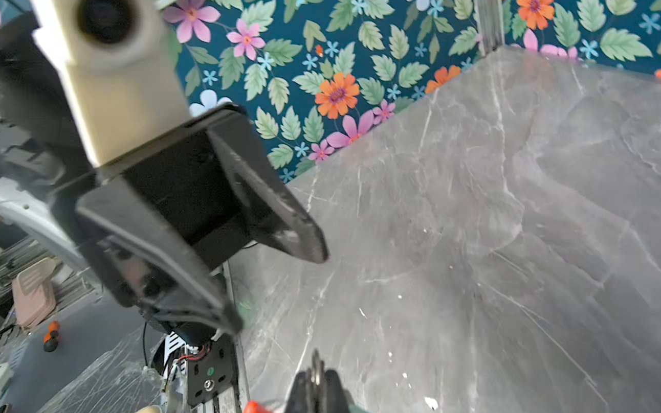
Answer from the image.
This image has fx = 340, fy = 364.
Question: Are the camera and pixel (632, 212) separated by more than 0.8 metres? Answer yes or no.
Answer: No.

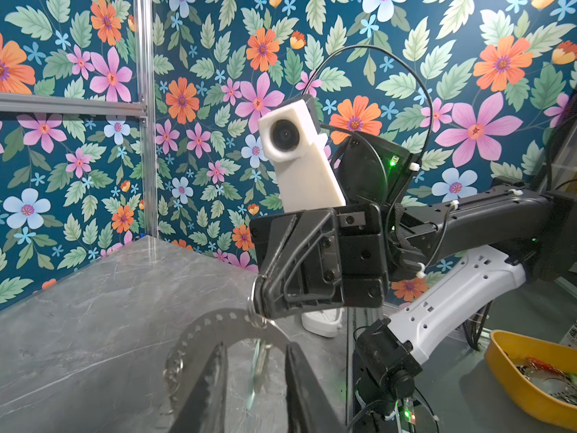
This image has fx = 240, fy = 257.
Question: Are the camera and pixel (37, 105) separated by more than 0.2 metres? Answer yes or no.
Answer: Yes.

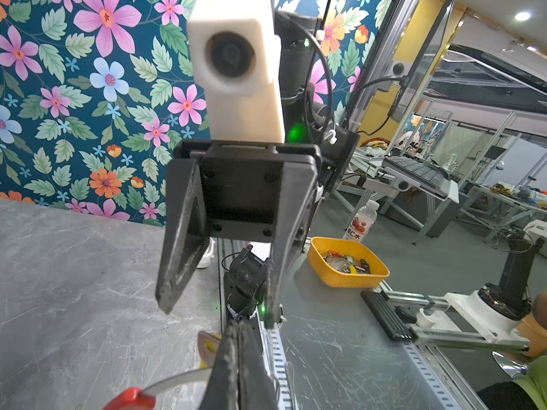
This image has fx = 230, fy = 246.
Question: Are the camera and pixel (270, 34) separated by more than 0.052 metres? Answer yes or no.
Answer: Yes.

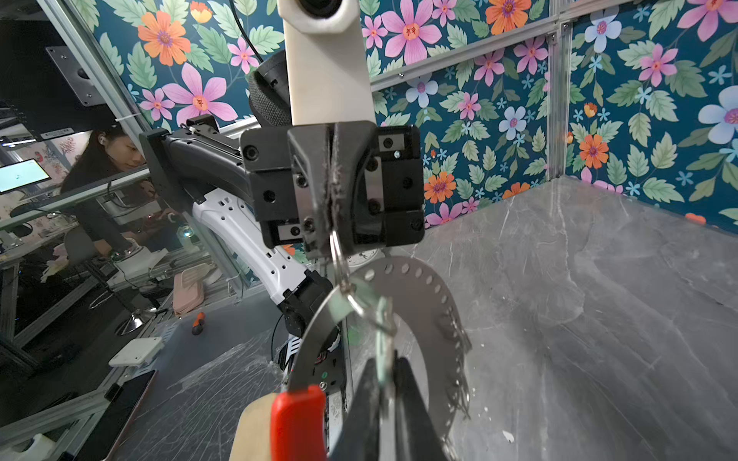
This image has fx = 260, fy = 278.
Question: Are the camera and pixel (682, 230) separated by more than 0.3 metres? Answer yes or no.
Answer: Yes.

